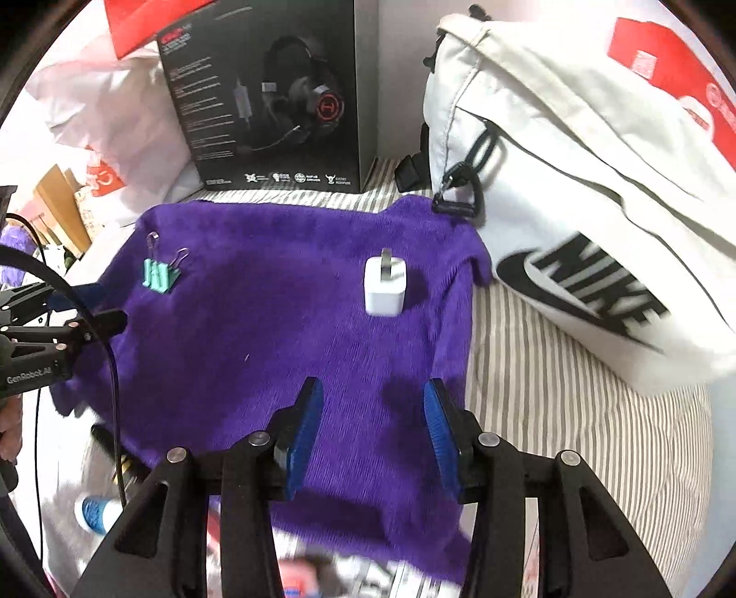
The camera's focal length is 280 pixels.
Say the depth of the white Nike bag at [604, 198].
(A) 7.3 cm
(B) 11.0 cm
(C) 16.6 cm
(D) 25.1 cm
(B) 11.0 cm
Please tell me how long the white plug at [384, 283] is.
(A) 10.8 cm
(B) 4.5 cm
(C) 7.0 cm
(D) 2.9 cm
(B) 4.5 cm
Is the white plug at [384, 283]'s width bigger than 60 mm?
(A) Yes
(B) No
(B) No
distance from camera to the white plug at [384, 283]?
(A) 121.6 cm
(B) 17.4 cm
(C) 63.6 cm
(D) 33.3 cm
(B) 17.4 cm
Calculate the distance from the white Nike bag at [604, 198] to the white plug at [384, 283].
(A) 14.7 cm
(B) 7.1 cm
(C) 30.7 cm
(A) 14.7 cm
